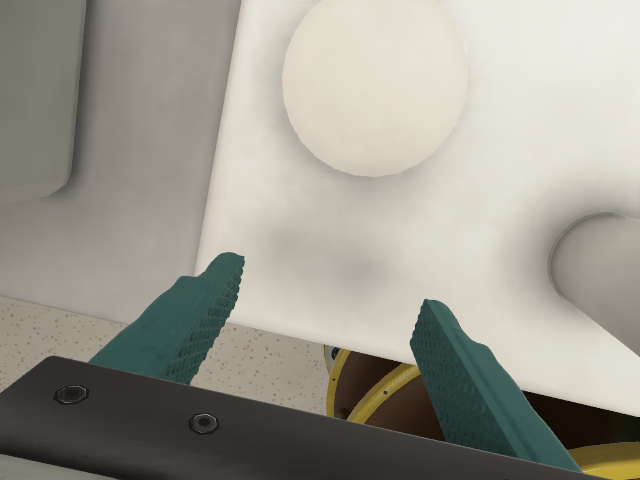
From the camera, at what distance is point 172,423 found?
0.203 feet

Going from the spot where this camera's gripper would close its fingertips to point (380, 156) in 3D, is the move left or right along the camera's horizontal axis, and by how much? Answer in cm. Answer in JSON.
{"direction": "right", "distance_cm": 2.1}

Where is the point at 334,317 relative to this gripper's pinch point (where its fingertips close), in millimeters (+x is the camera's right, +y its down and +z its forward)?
(5, 21, 73)

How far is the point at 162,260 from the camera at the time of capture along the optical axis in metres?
1.11

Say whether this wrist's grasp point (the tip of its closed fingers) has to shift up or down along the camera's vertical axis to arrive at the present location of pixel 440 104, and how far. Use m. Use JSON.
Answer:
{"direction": "up", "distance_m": 0.082}

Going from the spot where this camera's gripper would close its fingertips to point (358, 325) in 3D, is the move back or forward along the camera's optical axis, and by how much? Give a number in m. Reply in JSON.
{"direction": "forward", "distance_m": 0.074}

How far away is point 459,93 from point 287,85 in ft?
0.23

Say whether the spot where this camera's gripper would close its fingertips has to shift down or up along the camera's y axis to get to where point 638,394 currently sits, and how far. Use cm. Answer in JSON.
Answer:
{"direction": "down", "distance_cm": 7.3}

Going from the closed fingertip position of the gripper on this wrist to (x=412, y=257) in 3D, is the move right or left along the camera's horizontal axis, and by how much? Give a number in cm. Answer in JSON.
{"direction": "right", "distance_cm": 5.2}

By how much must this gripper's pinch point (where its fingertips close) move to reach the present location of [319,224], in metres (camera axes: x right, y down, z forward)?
(-0.004, -0.037, 0.059)

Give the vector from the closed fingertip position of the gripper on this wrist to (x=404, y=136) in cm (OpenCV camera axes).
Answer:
(3.1, -7.0, -1.7)

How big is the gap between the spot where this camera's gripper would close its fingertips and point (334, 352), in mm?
931

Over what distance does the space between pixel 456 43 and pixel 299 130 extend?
7.1 cm

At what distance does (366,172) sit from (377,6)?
0.06 m

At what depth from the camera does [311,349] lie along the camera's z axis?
130.2 cm

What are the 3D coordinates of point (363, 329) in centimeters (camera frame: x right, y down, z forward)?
(2.8, 5.7, 25.8)

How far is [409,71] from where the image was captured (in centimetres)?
16.1

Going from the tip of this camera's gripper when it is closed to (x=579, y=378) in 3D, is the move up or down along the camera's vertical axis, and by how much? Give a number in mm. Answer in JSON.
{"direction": "down", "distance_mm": 62}

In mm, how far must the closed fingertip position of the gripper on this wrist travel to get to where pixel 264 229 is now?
79

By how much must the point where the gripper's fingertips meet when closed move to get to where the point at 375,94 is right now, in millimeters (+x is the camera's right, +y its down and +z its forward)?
(18, -86, -21)
